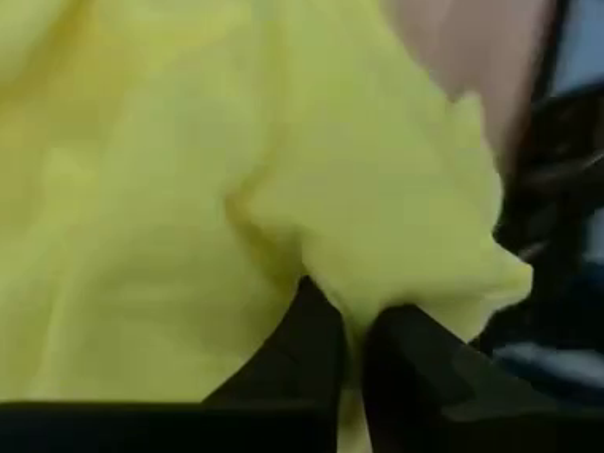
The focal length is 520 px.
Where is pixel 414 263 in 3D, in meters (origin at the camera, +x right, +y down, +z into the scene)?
(0.023, 0.007, 0.105)

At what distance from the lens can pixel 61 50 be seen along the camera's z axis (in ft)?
0.505

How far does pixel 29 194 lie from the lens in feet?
0.479

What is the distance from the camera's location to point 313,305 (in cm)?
8.7

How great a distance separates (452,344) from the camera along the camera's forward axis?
0.073 m

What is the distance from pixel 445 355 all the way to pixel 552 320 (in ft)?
0.608

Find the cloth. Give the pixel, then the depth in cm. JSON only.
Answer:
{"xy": [356, 313], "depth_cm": 8.7}

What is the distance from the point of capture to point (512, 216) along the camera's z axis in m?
0.239

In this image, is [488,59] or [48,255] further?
[488,59]

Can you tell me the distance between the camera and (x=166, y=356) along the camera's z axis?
0.474 feet

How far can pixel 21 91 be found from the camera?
14.9cm

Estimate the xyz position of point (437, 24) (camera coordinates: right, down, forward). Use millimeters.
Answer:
(64, -95, 241)

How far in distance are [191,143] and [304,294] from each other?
0.067m

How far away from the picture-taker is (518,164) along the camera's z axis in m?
0.241

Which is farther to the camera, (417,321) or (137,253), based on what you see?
(137,253)

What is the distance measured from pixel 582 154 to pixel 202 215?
16.1 centimetres

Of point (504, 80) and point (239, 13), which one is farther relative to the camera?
point (504, 80)

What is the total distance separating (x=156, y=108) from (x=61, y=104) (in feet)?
0.113
